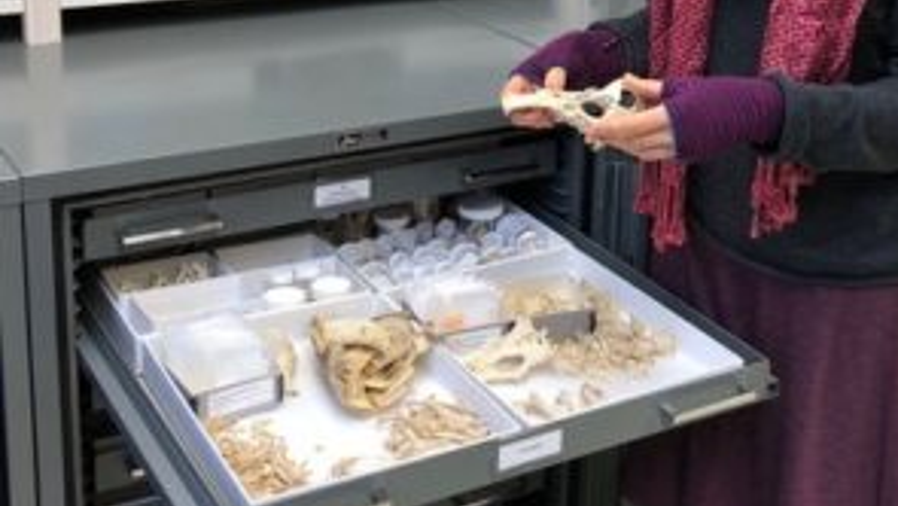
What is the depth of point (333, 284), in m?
1.494
